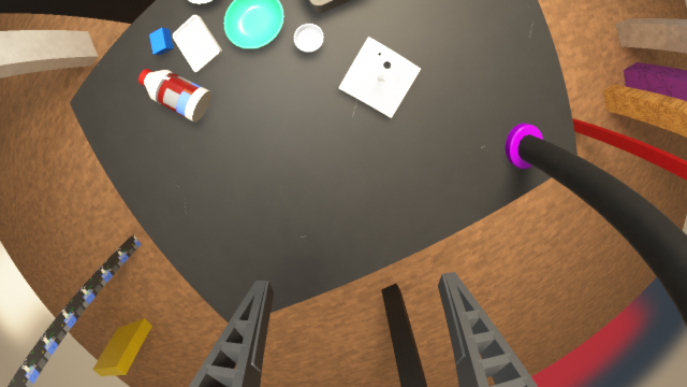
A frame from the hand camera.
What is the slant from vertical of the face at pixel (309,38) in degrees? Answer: about 90 deg
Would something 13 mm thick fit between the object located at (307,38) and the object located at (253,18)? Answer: yes
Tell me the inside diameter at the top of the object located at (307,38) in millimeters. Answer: about 42 mm
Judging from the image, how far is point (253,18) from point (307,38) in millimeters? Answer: about 97 mm
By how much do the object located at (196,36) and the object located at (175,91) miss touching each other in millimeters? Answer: about 18 mm
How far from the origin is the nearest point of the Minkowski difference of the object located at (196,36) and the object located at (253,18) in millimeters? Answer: about 28 mm
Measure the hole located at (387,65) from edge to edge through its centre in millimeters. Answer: about 14 mm
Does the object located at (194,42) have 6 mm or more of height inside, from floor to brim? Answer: yes
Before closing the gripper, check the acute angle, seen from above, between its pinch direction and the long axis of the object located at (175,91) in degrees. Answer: about 34 deg
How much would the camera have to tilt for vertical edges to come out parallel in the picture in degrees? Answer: about 67 deg
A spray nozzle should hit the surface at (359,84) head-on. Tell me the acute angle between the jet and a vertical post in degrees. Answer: about 0 deg
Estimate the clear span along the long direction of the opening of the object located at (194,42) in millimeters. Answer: about 83 mm
